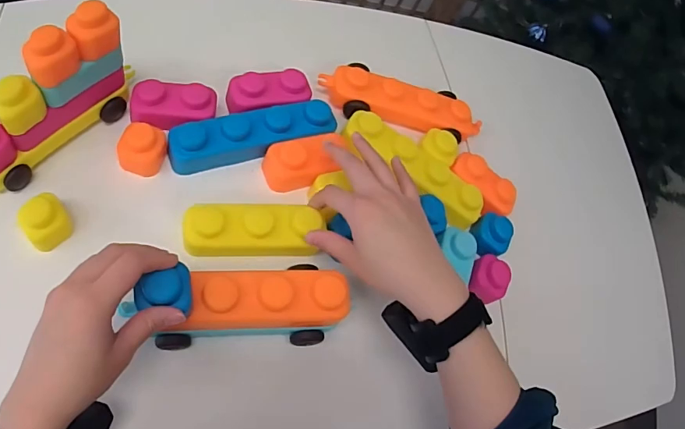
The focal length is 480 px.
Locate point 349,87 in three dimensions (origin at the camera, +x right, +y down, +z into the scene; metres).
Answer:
(0.013, -0.146, 0.544)

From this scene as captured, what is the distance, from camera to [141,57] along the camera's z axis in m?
0.488

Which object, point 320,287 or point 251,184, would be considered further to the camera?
point 251,184

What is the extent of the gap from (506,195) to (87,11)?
1.585 feet

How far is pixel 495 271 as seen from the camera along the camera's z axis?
19.96 inches

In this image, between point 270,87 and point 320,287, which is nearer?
point 320,287

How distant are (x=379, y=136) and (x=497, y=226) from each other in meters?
0.164

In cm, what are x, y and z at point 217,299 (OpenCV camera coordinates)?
(-9.7, 6.6, 36.2)

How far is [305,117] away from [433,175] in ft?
0.497

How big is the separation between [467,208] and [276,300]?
0.256m

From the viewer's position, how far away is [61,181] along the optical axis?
416 millimetres

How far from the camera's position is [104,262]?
11.24 inches

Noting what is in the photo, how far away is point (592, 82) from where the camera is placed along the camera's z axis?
78.7 centimetres

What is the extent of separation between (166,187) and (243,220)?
9.5 centimetres

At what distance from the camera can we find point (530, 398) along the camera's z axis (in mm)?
366

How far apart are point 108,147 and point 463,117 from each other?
41.3 cm

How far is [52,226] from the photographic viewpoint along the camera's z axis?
0.374 m

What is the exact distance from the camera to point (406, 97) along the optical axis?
0.562 metres

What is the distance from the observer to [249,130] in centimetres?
46.5

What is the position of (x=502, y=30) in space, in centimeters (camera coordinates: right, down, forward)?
(46.5, -51.1, 121.4)
